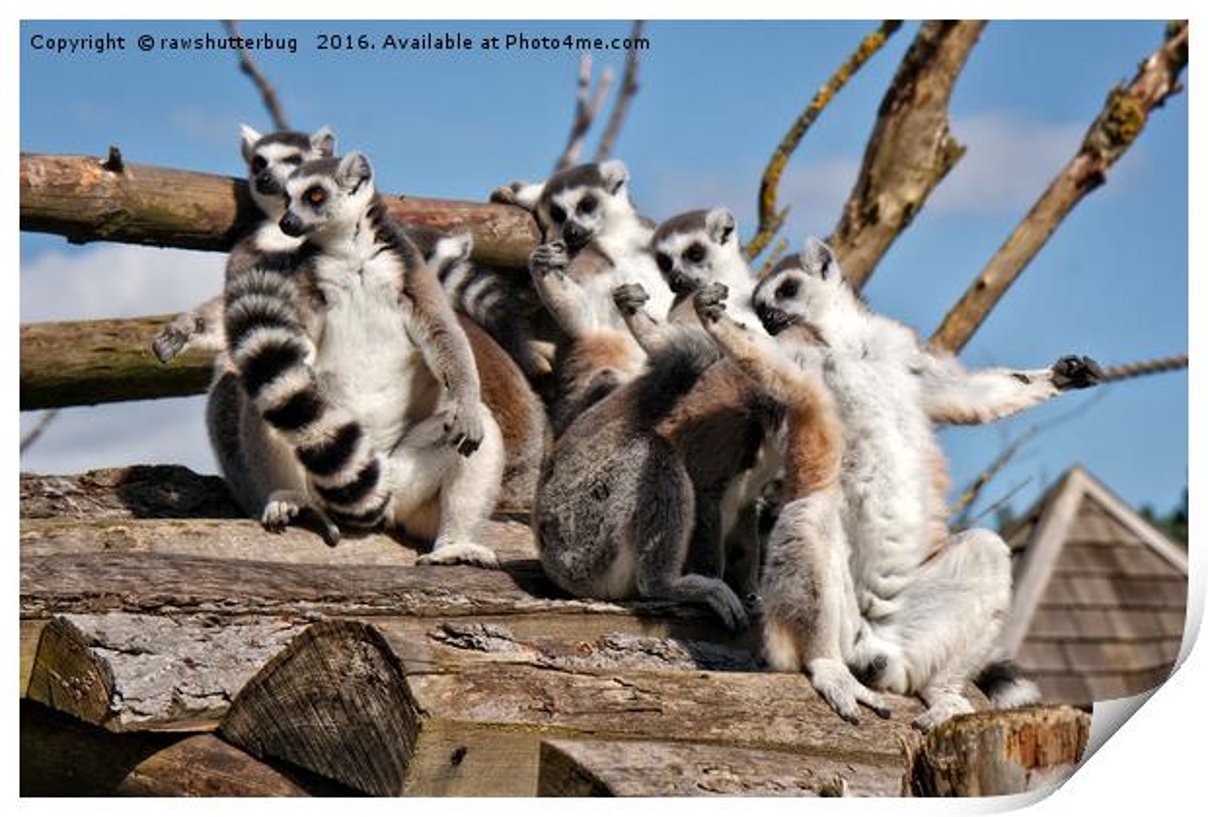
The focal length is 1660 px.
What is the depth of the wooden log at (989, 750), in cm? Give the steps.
Endpoints: (907, 762), (1088, 741)
Physical size ~ 40.5 cm
Apparent size = sqrt((1088 - 907)**2 + (762 - 741)**2) = 182 px
Depth = focal length * physical size / apparent size = 1660 * 40.5 / 182 = 369.4 cm
